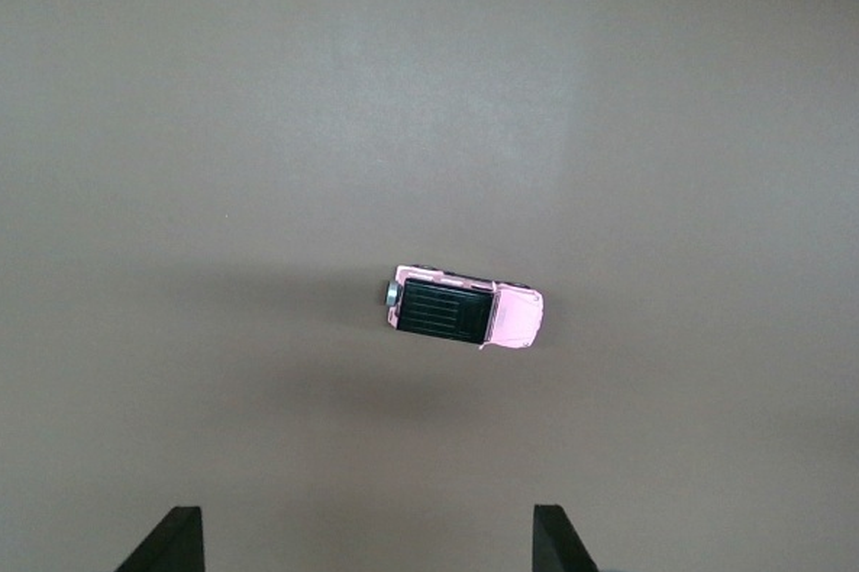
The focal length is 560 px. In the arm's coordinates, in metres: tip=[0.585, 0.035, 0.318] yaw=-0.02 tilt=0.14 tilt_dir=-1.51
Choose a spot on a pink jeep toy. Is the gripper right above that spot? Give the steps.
Pink jeep toy: pixel (459, 310)
Where the gripper would land: (386, 300)
Gap right in the image ≈ 0.057 m
Gap up in the image ≈ -0.007 m
Image right, in the arm's axes = (cos(yaw), sin(yaw)) = (cos(-0.02), sin(-0.02)) = (1.000, -0.020)
Image up, in the arm's axes = (-sin(yaw), cos(yaw)) = (0.020, 1.000)
Move = gap right × image right + gap up × image up = 0.057 × (1.000, -0.020) + (-0.007) × (0.020, 1.000) = (0.057, -0.008) m
Goal = tip + move = (0.585, 0.035) + (0.057, -0.008) = (0.642, 0.027) m
Length of the move = √(0.057² + (-0.008)²) = 0.058 m
Lined up (within 0.02 m)? 0.058 ≥ 0.02, so no
